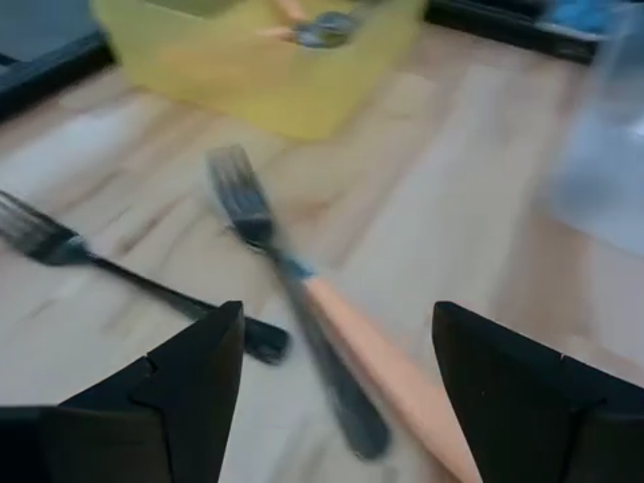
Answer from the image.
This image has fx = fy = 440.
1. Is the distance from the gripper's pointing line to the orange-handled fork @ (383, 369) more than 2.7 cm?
Yes
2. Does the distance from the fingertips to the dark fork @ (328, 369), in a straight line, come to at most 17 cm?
Yes
